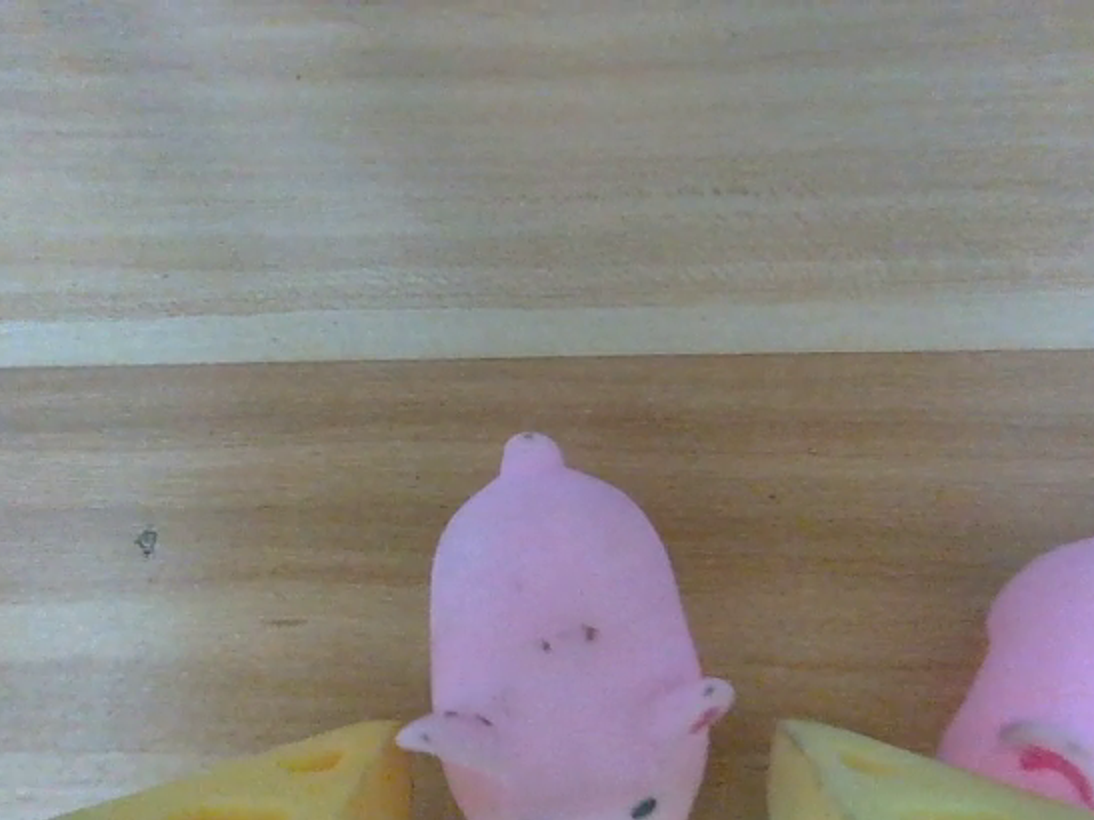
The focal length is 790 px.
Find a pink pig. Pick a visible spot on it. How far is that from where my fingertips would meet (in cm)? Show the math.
Where the fingertips would meet: pixel (591, 760), depth ~ 9.4 cm
Pink pig: pixel (563, 661), depth ~ 7.7 cm
Ahead = object depth - fingertip depth = 7.7 - 9.4 = -1.7 cm
Right of the fingertips ~ -0.3 cm
Down from the fingertips ~ -1.6 cm
Total distance = sqrt(ahead**2 + right**2 + down**2) = sqrt((-1.7)**2 + (-0.3)**2 + (-1.6)**2) = 2.4 cm
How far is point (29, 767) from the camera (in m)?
0.102
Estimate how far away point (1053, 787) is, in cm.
7.6
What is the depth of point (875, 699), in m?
0.101
